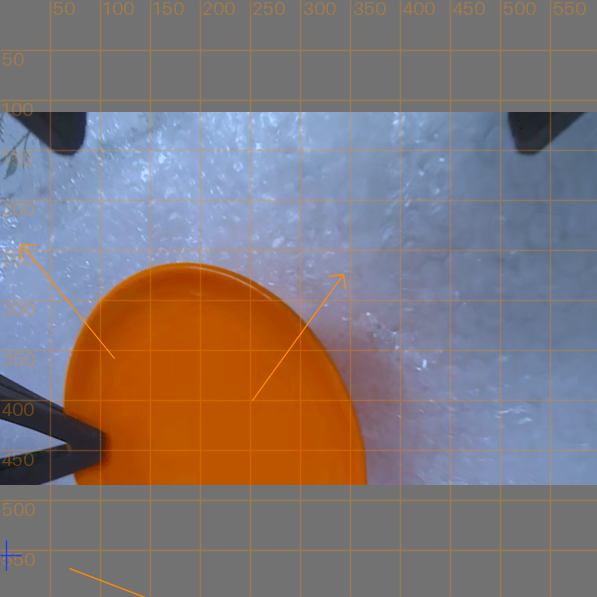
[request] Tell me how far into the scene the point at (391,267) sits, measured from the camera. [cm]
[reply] From the viewpoint of this photo, the point at (391,267) is 19.3 centimeters away.
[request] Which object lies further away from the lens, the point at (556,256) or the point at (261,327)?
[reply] Between the point at (261,327) and the point at (556,256), the one that lies farther from the camera is the point at (261,327).
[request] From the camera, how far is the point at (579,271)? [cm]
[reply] The point at (579,271) appears at a camera distance of 16.2 centimeters.
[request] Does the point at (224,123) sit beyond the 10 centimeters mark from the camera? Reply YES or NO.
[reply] YES
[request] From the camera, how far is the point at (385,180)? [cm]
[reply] The estimated depth of the point at (385,180) from the camera is 19.0 centimeters.
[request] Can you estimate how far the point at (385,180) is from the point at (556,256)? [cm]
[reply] A string stretched from the point at (556,256) to the point at (385,180) would measure 6.8 centimeters.
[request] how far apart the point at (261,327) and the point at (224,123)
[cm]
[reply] A string stretched from the point at (261,327) to the point at (224,123) would measure 9.2 centimeters.
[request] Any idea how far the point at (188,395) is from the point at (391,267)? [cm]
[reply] In the real scene, the point at (188,395) and the point at (391,267) are separated by 10.8 centimeters, point to point.
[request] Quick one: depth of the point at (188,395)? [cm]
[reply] In camera coordinates, the point at (188,395) has a depth of 20.9 centimeters.
